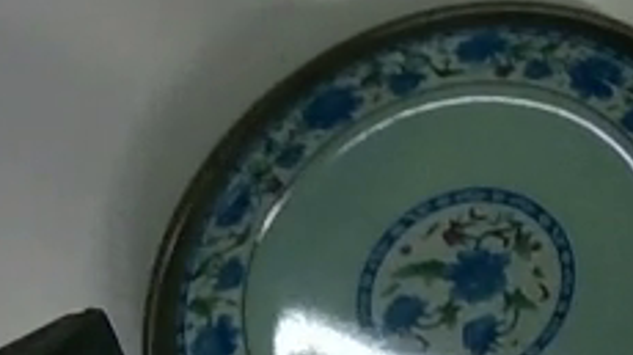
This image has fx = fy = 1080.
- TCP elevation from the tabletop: 0.093 m
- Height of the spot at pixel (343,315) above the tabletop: 0.000 m
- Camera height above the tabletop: 0.220 m
